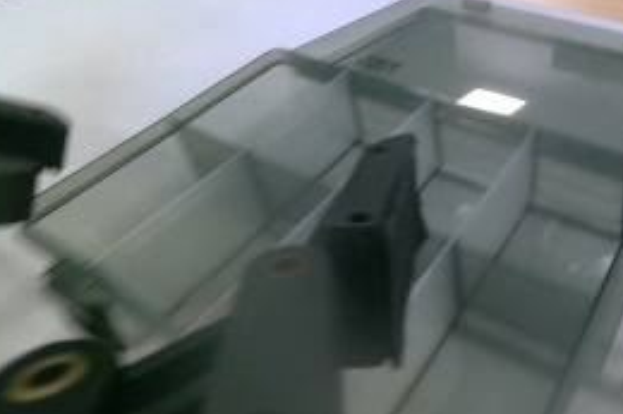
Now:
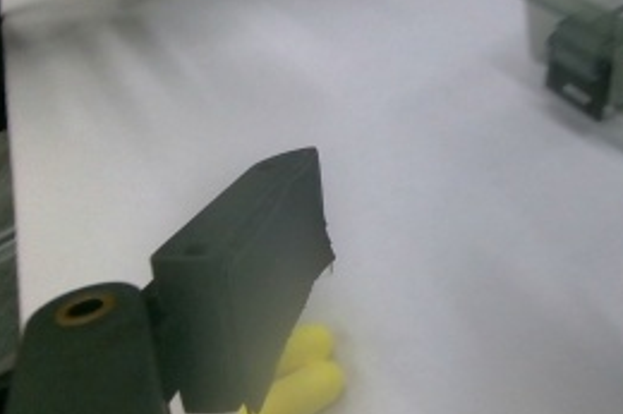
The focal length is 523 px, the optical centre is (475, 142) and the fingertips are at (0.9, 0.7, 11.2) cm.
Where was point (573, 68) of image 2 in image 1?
[73, 310]
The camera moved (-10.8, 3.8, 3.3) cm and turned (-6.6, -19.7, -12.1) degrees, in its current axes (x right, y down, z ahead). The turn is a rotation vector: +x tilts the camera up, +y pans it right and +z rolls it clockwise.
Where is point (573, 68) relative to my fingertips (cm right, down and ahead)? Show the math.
Same point in image 1: (73, 310)
Lens distortion: small
Without the rotation = (73, 310) rotated by (6.6, 19.7, 12.1) degrees = (296, 169)
Shift in x = 296 - 573 = -277 px
Pixels from centre = 296 - 475 = -179 px
Depth = (focal length * move right - pixels from centre * move ahead) / shift = (523 * (-10.8) - (-179) * 3.3) / (-277) = (-5648.4 - (-590.7)) / (-277) = -5057.7 / (-277) = 18.3 cm
Right of the camera = (x - centre x) * depth / focal length = (573 - 475) * 18.3 / 523 = 3.4 cm
Down from the camera = (y - centre y) * depth / focal length = (68 - 142) * 18.3 / 523 = -2.6 cm
Offset = (right, down, depth) - fingertips = (3.4, -2.6, 18.3) - (0.9, 0.7, 11.2) = (2.5, -3.3, 7.1) cm
Between the fingers? no
